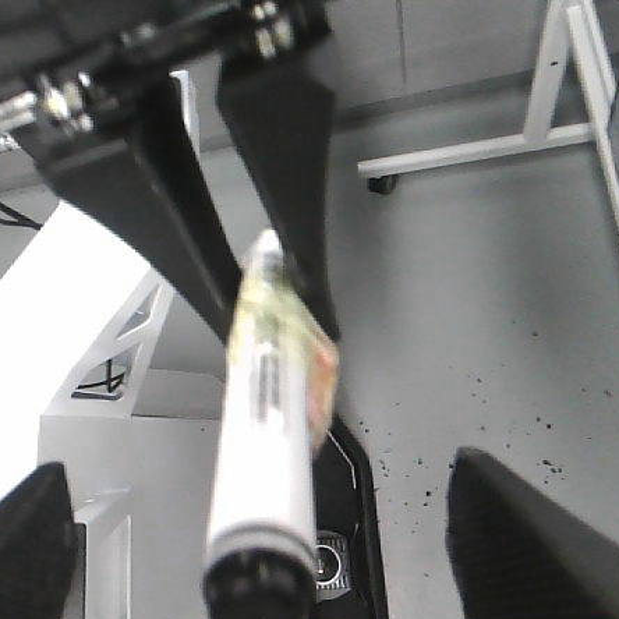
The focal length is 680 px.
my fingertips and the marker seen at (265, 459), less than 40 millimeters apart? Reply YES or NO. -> YES.
